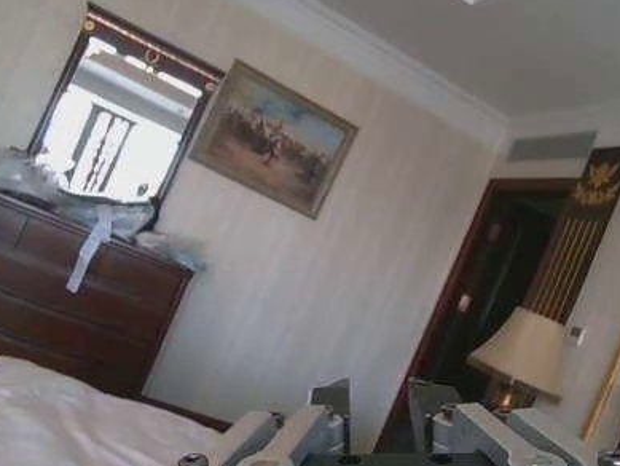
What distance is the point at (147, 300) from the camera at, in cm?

About 305.5 cm.

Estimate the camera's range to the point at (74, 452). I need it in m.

About 1.215 m.

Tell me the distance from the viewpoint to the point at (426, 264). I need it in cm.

About 401.7 cm.

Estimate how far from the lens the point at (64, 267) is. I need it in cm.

About 293.6 cm.

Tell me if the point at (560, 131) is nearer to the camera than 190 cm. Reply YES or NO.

NO.

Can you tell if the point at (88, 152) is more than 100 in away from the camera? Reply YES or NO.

YES.

